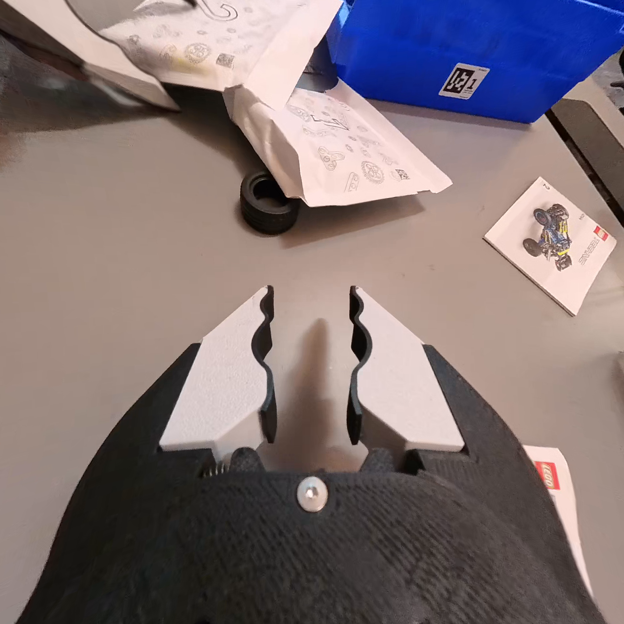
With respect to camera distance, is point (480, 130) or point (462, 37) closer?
point (462, 37)

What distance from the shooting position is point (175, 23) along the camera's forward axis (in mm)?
194

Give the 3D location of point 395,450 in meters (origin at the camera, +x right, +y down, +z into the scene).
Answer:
(0.021, 0.034, 0.065)

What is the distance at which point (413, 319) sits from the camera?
19.8cm

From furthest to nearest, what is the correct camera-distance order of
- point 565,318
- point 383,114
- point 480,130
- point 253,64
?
1. point 480,130
2. point 383,114
3. point 565,318
4. point 253,64

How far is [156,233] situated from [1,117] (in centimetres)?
14.1

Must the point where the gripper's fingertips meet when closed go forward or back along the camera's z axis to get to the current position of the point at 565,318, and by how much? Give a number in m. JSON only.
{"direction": "forward", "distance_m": 0.077}

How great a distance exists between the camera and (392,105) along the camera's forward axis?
11.50 inches

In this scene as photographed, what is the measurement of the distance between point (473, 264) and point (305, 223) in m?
0.15

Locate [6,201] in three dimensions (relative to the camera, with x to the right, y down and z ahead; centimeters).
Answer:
(-19.4, -7.0, 16.6)

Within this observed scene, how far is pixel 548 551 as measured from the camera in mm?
46

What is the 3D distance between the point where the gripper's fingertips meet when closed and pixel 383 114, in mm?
250

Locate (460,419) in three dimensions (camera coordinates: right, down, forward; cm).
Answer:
(3.8, 2.8, 6.7)

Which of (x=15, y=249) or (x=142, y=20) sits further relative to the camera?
(x=142, y=20)

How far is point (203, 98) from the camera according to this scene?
23.5 cm

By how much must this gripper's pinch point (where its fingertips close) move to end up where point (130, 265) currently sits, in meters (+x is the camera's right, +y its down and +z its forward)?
(-0.117, -0.016, 0.016)

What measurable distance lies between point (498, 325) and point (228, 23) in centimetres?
31.7

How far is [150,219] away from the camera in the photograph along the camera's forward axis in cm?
18.3

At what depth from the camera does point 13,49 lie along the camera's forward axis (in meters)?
0.21

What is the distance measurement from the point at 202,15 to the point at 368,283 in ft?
0.80

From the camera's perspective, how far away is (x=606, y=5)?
10.80 inches

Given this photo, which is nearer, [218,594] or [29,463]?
[218,594]

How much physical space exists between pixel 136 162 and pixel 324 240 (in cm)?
15.2

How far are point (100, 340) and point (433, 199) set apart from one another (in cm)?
28.6

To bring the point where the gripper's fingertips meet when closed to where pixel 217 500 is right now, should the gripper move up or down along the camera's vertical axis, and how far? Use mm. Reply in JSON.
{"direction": "down", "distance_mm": 50}

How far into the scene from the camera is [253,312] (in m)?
0.11

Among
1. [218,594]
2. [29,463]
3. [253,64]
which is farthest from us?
[253,64]
